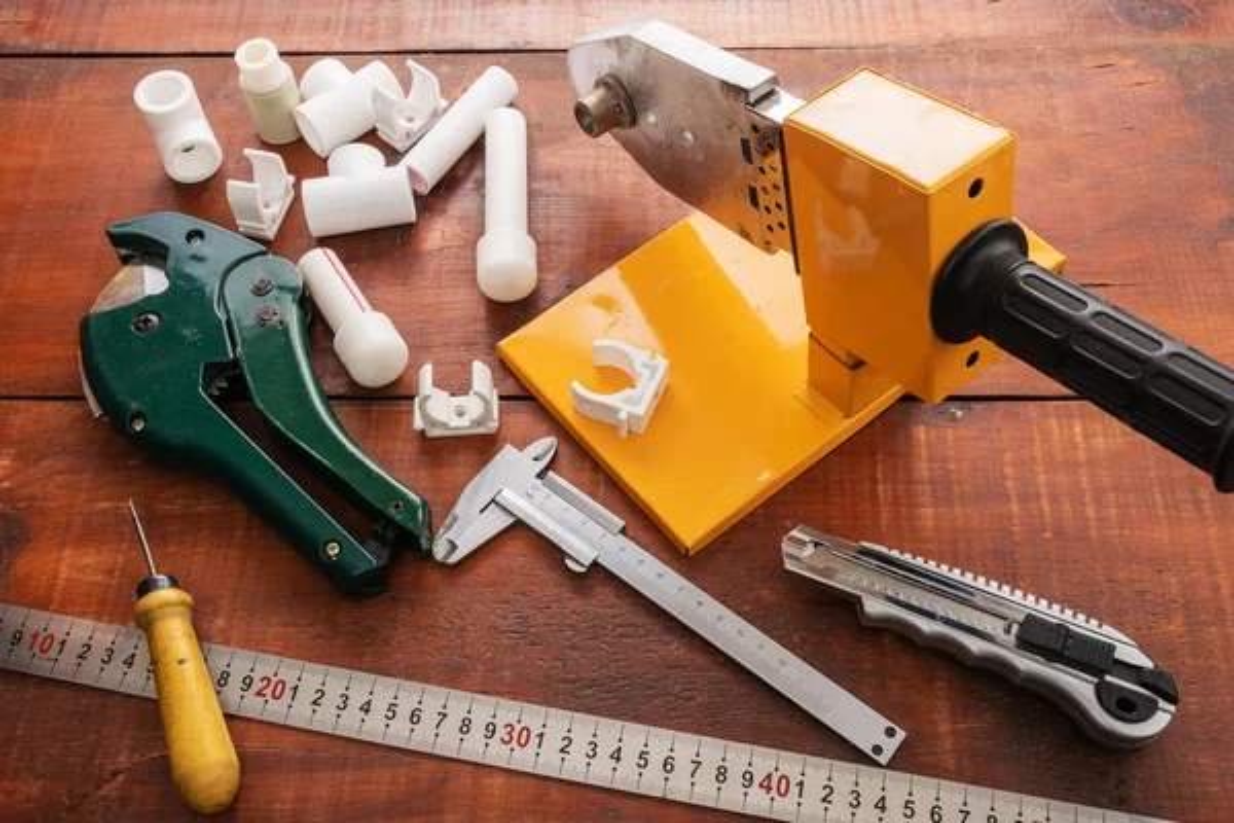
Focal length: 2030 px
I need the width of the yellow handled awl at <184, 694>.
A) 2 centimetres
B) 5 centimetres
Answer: A
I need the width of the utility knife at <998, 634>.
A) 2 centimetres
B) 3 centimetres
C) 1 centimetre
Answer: B
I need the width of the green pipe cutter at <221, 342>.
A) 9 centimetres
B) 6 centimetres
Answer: A
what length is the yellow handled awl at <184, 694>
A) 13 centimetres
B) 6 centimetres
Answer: A
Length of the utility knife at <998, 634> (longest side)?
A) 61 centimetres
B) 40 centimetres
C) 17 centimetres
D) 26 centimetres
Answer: C
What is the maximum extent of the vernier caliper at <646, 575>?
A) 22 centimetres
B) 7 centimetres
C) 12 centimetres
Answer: A
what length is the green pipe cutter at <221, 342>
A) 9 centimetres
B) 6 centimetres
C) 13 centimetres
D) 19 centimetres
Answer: D
